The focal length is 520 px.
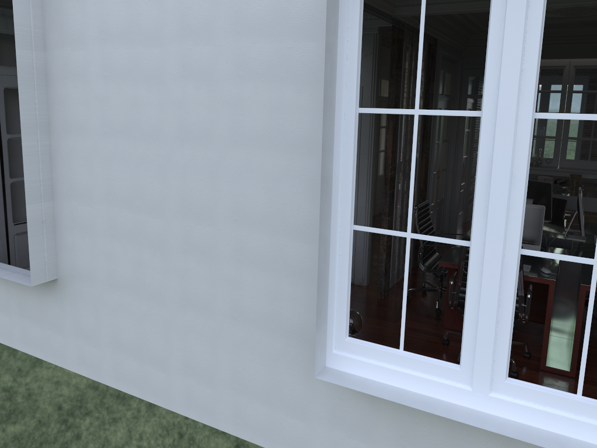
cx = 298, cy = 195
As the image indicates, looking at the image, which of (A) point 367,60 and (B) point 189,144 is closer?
(B) point 189,144

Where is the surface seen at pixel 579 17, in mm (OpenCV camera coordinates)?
(3092, -1954, 5673)

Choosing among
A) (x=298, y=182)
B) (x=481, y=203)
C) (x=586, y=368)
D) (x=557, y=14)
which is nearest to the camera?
(x=481, y=203)

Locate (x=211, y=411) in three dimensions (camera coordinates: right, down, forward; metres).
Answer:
(-0.54, 1.34, 3.19)

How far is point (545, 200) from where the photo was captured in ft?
18.4

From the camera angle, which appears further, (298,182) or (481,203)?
(298,182)

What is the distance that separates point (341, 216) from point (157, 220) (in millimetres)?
1313

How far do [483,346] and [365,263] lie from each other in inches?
140

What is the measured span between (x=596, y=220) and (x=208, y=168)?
5987mm

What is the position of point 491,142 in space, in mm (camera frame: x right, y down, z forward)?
(775, -211, 2077)

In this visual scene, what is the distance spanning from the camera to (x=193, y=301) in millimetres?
3141

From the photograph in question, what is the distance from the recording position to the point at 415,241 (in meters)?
6.40

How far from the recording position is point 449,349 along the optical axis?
4299 millimetres

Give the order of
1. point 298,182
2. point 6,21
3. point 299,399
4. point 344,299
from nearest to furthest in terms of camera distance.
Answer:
1. point 344,299
2. point 298,182
3. point 299,399
4. point 6,21

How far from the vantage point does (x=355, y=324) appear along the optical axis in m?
4.24

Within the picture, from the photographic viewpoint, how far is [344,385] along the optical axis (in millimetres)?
2408

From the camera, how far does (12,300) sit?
4.07 m

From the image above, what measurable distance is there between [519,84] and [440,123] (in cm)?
507

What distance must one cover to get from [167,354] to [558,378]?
286cm

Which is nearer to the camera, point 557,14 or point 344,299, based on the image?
point 344,299

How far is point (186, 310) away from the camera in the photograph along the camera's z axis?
3177 mm

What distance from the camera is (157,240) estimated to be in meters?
3.22

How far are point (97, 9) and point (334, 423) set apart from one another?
110 inches
